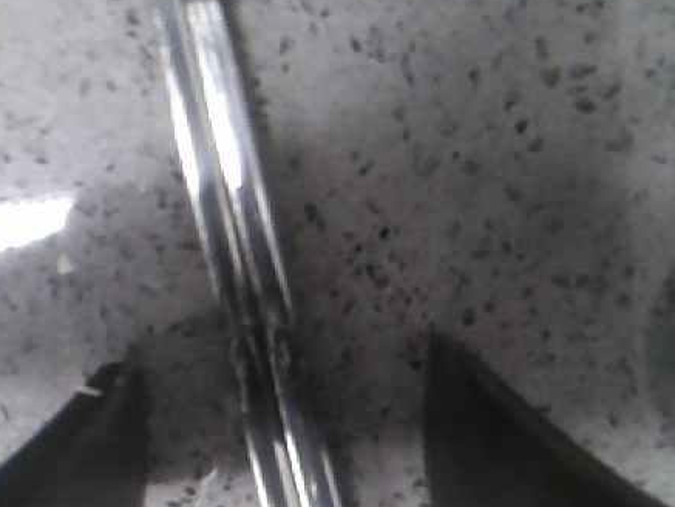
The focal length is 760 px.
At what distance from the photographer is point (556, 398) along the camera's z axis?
5.28 inches

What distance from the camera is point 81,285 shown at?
11.7 cm

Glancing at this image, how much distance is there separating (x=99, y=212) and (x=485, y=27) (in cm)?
6.5

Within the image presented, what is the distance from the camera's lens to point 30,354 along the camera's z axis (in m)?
0.119

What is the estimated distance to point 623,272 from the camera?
129mm

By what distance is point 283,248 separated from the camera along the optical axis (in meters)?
0.120

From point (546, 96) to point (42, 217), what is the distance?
7.9 centimetres

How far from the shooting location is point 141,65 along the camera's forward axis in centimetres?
10.9

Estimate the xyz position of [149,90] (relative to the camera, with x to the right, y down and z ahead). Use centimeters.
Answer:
(-2.8, -2.4, 11.0)

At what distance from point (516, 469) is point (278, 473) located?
0.182 feet

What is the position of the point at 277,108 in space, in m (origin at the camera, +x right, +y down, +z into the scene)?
(-0.009, -0.022, 0.113)

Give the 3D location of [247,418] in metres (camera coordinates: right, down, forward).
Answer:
(-0.015, 0.027, 0.126)

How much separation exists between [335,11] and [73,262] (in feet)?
0.181

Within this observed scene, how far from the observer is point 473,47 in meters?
0.115

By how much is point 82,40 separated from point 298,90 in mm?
32

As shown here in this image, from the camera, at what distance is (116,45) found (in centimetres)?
10.7

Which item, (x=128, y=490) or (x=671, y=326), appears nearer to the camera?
(x=128, y=490)

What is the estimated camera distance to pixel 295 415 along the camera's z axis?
12.7 centimetres

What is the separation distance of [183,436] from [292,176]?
47 mm

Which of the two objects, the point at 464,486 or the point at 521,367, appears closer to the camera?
the point at 464,486
